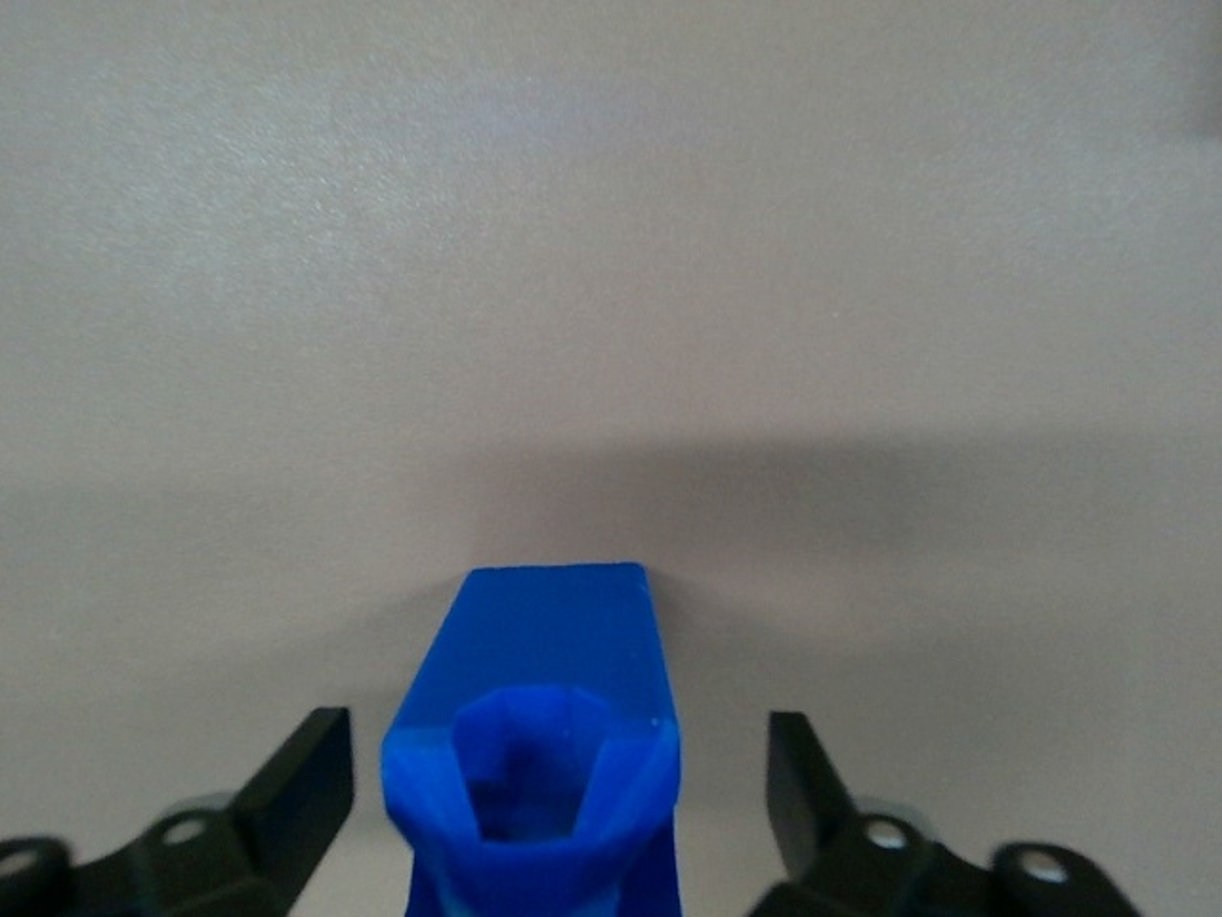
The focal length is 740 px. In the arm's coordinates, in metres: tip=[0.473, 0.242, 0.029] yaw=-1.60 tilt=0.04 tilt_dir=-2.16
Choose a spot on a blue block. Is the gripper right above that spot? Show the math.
Blue block: pixel (531, 740)
Where the gripper would land: (573, 712)
Error right in the image ≈ -0.005 m
Error up in the image ≈ 0.015 m, after correcting for the viewing angle (in raw pixels, the point is below the landing spot)
Image right, in the arm's axes = (cos(yaw), sin(yaw)) = (cos(-1.60), sin(-1.60)) = (-0.029, -1.000)
Image up, in the arm's axes = (-sin(yaw), cos(yaw)) = (1.000, -0.029)
Move = error right × image right + error up × image up = -0.005 × (-0.029, -1.000) + 0.015 × (1.000, -0.029) = (0.015, 0.005) m
Goal = tip + move = (0.473, 0.242) + (0.015, 0.005) = (0.488, 0.247) m
Distance to move = √(0.015² + 0.005²) = 0.016 m
Lined up (within 0.02 m)? 0.016 < 0.02, so yes
